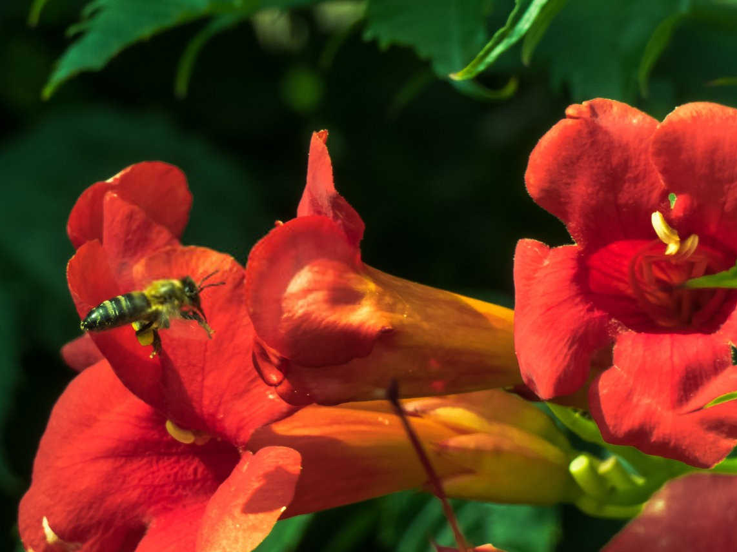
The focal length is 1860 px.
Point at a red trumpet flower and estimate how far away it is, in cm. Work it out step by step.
Pixel: (361, 313)
Edge pixels: (250, 253), (510, 385)
Span in the image = sqrt((510 - 250)^2 + (385 - 253)^2) = 292 px
Actual span: about 3.4 cm
Depth = focal length * actual span / span in the image = 1860 * 3.4 / 292 = 21.7 cm
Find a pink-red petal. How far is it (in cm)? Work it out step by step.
Pixel: (110, 473)
Edge pixels: (20, 532), (217, 440)
Span in the image = sqrt((217 - 20)^2 + (532 - 440)^2) = 217 px
Actual span: about 2.7 cm
Depth = focal length * actual span / span in the image = 1860 * 2.7 / 217 = 23.1 cm
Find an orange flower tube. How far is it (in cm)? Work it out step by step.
Pixel: (452, 445)
Edge pixels: (251, 448), (573, 454)
Span in the image = sqrt((573 - 251)^2 + (454 - 448)^2) = 322 px
Actual span: about 4.1 cm
Depth = focal length * actual span / span in the image = 1860 * 4.1 / 322 = 23.7 cm
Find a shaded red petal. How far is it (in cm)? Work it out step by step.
Pixel: (187, 349)
Edge pixels: (92, 242), (261, 425)
Span in the image = sqrt((261 - 92)^2 + (425 - 242)^2) = 249 px
Actual span: about 3.0 cm
Depth = focal length * actual span / span in the image = 1860 * 3.0 / 249 = 22.4 cm
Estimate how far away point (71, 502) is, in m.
0.228
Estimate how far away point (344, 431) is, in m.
0.229
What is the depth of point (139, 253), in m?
0.231
